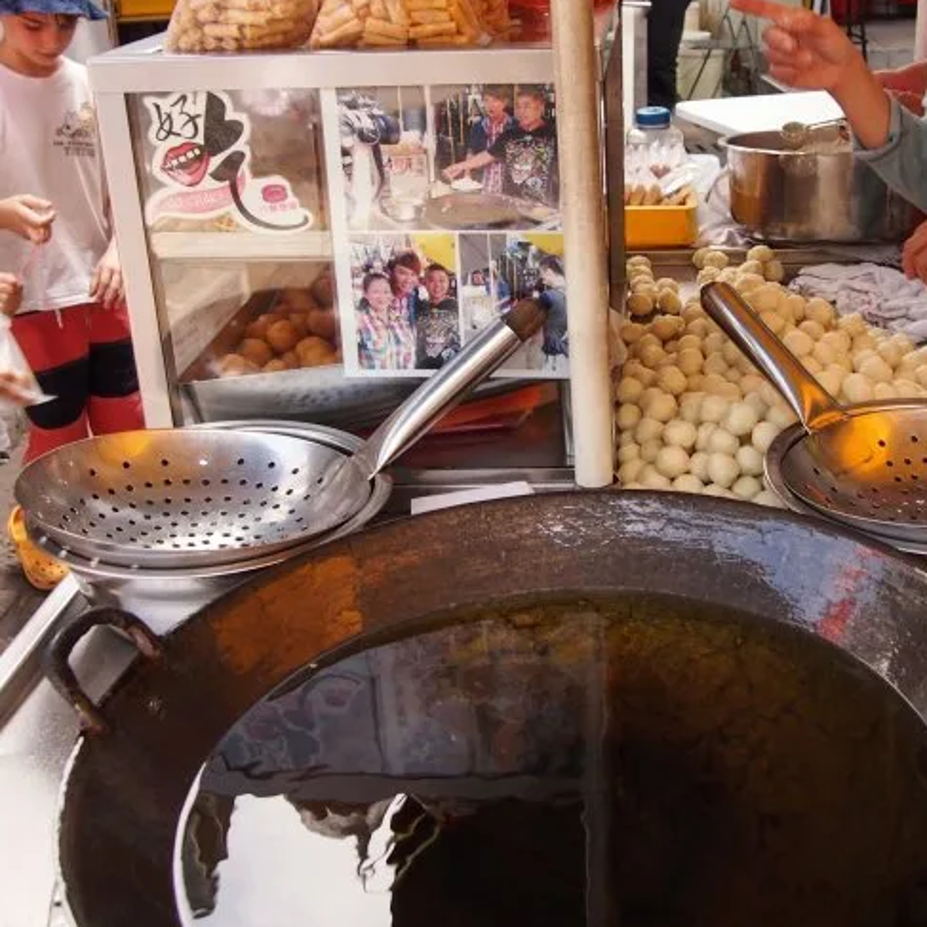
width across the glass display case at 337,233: 0.45 metres.
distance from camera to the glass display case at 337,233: 1.71 metres.
